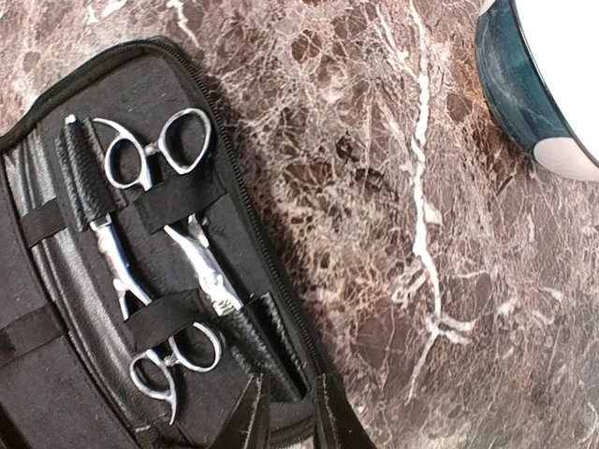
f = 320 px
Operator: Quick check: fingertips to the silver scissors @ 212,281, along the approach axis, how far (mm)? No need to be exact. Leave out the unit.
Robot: 51
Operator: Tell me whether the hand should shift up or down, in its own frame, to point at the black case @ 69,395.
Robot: down
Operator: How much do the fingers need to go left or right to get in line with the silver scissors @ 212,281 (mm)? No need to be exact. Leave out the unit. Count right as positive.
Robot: -35
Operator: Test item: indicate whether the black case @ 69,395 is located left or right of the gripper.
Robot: left
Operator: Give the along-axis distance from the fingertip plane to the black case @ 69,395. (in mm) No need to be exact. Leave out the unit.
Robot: 20
